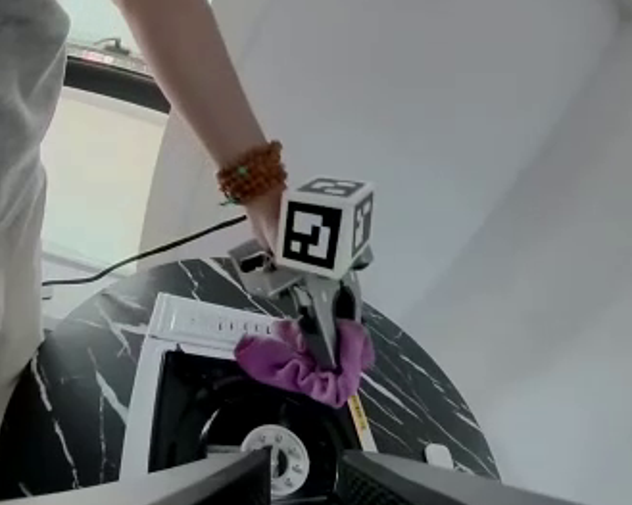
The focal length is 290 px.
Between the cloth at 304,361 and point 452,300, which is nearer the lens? the cloth at 304,361
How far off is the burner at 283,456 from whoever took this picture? around 22.5 cm
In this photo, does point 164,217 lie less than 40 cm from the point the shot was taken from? no
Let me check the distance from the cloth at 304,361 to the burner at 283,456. around 10.2 cm
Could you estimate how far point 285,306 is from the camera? around 54.3 cm
